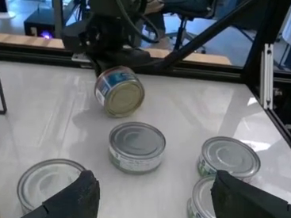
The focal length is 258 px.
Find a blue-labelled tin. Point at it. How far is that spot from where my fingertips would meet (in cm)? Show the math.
Where the fingertips would meet: at (154, 185), depth ≈ 11.0 cm
Blue-labelled tin: at (120, 91), depth ≈ 43.4 cm
Forward = object depth - fingertip depth = 43.4 - 11.0 = 32.4 cm
Right of the fingertips ≈ -2.8 cm
Down from the fingertips ≈ -10.2 cm
Distance = √(forward² + right² + down²) = √(32.4² + (-2.8)² + (-10.2)²) = 34.1 cm
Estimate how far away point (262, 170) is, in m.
0.413
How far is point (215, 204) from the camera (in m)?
0.101
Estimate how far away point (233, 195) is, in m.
0.086
